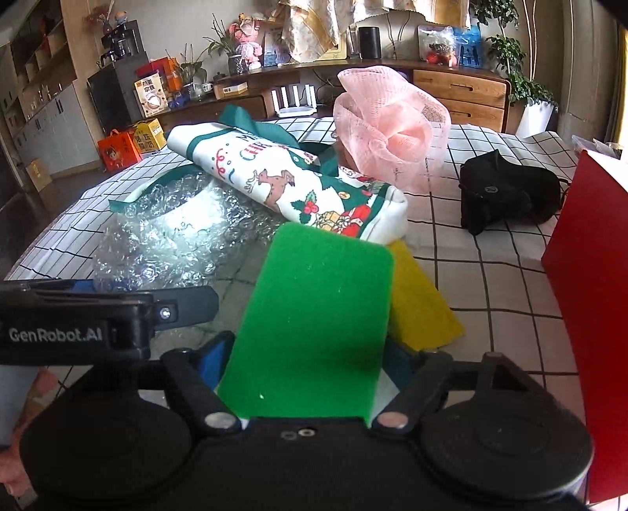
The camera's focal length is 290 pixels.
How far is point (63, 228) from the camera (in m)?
0.368
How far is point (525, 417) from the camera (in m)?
0.047
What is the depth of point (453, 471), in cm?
3.9
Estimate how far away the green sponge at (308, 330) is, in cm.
13.9
